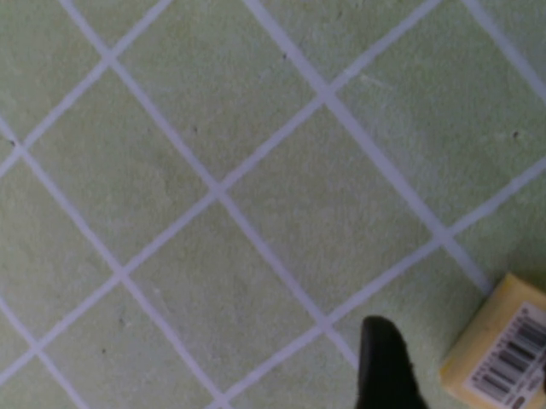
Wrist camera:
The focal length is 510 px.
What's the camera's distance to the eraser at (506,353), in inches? 5.5 inches
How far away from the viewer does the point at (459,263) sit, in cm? 14.7 centimetres
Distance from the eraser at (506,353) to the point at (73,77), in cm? 15.0 centimetres
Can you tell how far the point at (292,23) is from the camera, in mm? 146 millimetres
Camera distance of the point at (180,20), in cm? 15.2 centimetres
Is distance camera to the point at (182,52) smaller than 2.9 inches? no
